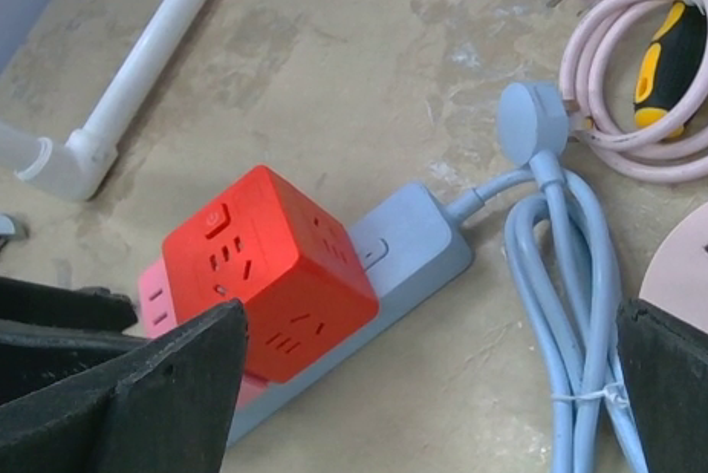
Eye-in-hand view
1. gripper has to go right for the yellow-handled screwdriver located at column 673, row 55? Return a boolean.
True
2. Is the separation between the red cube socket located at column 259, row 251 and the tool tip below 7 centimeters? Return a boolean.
False
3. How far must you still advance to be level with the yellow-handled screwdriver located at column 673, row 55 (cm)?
14.8
